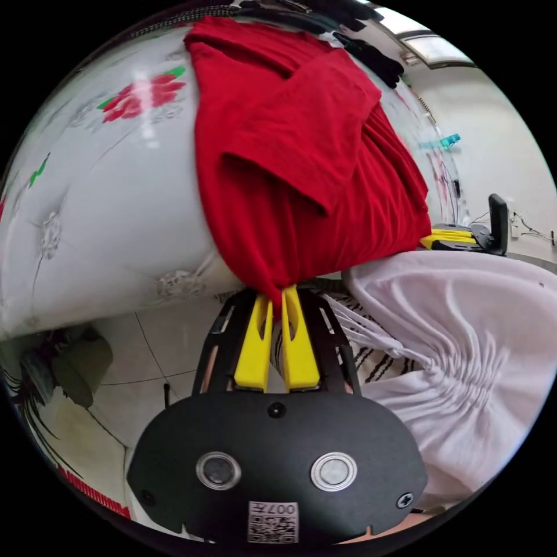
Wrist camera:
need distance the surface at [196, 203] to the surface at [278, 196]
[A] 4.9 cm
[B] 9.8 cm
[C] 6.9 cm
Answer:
[A] 4.9 cm
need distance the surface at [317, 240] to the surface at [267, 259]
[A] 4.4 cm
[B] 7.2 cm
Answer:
[A] 4.4 cm
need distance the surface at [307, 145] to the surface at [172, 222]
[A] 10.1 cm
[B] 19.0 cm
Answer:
[A] 10.1 cm
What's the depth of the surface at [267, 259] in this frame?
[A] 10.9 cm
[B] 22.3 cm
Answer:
[A] 10.9 cm
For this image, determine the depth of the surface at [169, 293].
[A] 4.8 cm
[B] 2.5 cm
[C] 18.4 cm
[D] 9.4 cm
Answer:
[D] 9.4 cm
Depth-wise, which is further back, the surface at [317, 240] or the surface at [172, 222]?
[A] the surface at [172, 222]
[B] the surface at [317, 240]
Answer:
[B] the surface at [317, 240]
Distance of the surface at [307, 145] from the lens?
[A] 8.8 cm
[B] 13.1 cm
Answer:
[A] 8.8 cm
